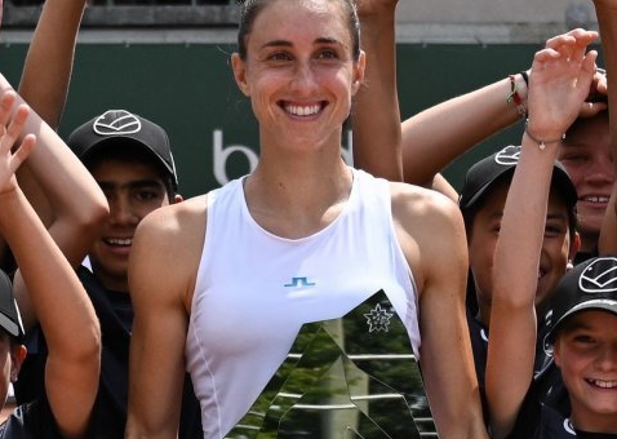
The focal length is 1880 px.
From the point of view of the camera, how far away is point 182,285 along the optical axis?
12.6ft

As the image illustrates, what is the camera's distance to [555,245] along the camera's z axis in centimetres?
481

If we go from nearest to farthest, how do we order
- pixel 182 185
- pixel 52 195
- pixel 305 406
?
pixel 305 406 → pixel 52 195 → pixel 182 185

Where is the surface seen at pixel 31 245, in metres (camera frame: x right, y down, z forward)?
(-0.58, 0.06, 3.93)

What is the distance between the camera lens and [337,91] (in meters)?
3.85

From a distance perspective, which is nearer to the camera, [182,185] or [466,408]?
[466,408]

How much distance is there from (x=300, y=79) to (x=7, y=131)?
626 millimetres

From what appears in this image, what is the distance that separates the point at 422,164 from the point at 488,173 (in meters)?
0.39

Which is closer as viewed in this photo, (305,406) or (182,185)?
(305,406)

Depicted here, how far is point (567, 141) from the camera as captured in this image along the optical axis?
5.37 m

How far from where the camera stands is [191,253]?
3.84 meters

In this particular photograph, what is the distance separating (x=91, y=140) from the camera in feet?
16.1

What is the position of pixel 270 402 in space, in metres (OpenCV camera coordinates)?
(-0.08, 0.36, 3.72)

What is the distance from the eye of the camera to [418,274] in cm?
387

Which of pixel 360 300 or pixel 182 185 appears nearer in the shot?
pixel 360 300

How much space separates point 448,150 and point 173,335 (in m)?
1.62

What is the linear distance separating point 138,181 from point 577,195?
1.18 metres

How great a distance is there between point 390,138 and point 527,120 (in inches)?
30.0

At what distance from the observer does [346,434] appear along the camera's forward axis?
12.2 ft

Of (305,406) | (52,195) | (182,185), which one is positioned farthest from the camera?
(182,185)

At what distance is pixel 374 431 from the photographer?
3706 mm

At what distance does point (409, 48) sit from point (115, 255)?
7543mm

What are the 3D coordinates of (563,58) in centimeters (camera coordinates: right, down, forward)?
(56, -35, 413)
